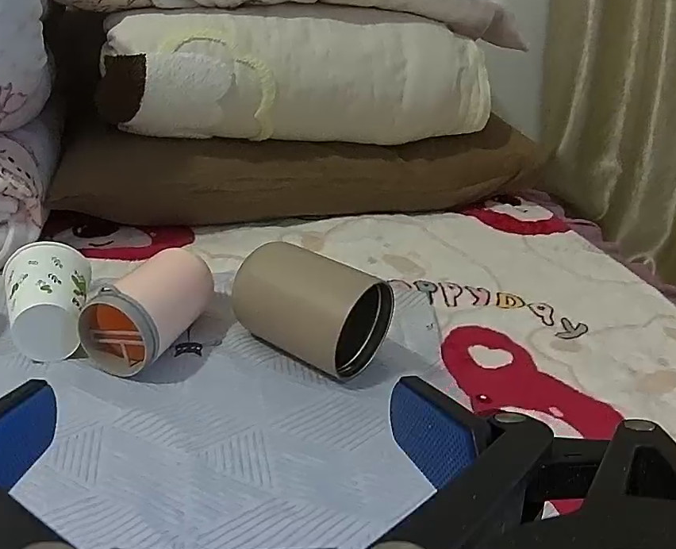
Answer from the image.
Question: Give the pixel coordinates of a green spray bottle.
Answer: not in the image

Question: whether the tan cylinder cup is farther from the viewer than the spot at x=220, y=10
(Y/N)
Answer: N

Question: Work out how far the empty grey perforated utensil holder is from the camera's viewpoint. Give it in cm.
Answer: empty grey perforated utensil holder not found

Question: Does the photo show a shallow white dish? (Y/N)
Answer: N

